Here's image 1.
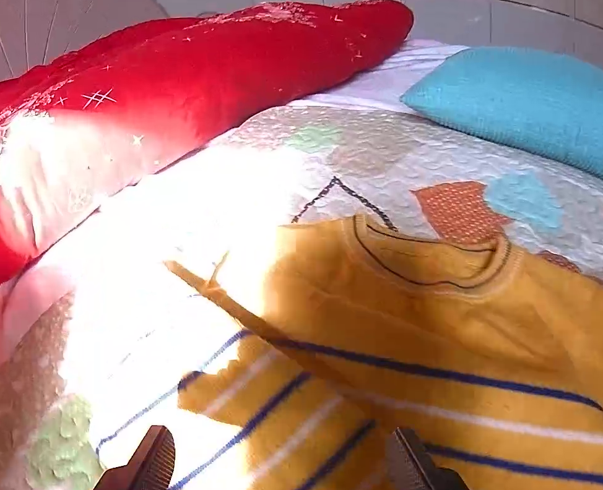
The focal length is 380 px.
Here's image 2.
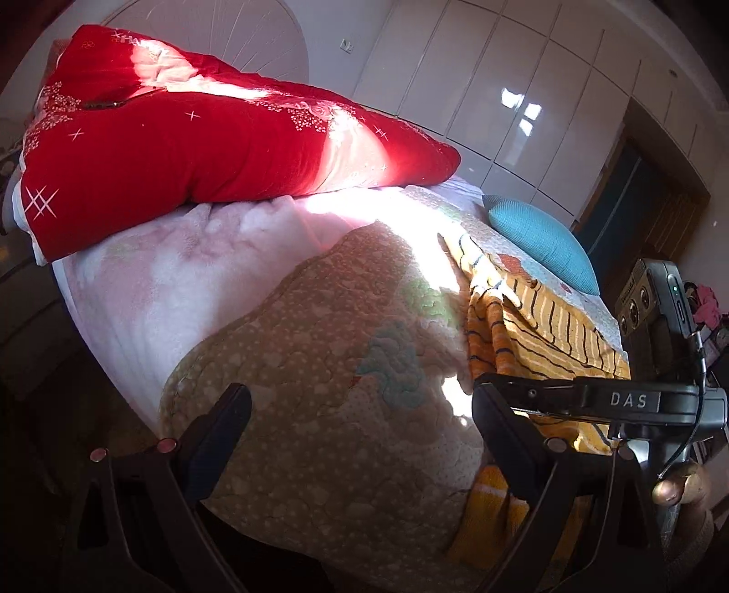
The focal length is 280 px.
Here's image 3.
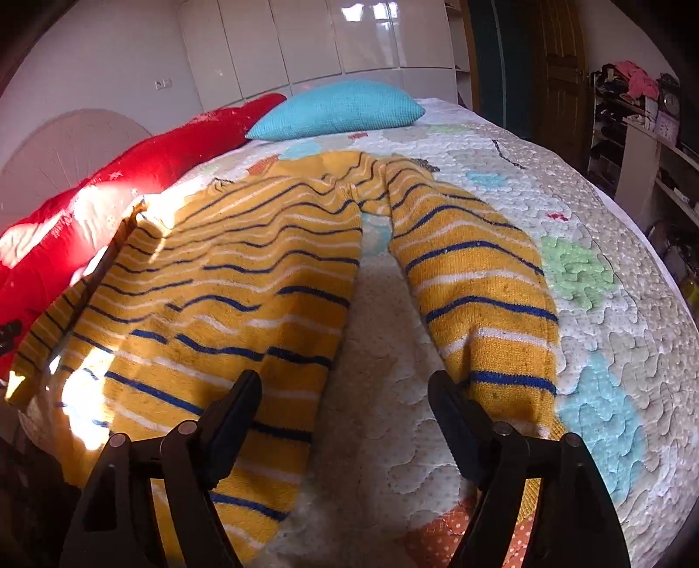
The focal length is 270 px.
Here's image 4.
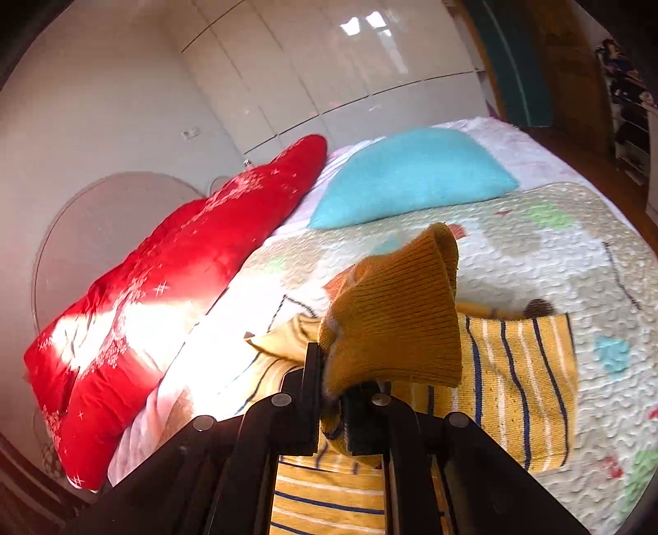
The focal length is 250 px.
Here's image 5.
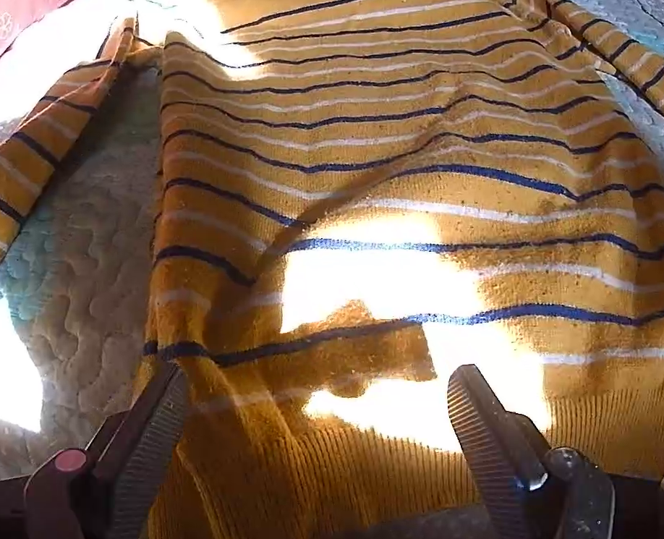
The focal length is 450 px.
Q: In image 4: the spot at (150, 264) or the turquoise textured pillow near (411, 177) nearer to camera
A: The turquoise textured pillow near (411, 177).
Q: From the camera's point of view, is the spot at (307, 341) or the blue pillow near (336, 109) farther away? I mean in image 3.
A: The blue pillow near (336, 109).
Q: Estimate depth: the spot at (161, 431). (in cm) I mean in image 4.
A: 35 cm.
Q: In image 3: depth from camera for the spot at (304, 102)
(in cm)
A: 52 cm.
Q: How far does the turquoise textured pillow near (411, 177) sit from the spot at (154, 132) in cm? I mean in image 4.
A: 183 cm.
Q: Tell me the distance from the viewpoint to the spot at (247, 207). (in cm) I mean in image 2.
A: 35 cm.
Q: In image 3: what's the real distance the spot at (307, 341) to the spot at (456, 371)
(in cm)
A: 8 cm.
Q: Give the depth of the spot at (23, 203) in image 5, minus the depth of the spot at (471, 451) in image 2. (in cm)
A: 4 cm.
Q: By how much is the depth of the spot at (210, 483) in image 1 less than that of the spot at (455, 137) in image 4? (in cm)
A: 23 cm.
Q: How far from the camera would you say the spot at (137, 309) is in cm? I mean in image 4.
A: 46 cm.
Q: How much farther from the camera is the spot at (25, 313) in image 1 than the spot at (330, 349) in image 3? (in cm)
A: 16 cm.
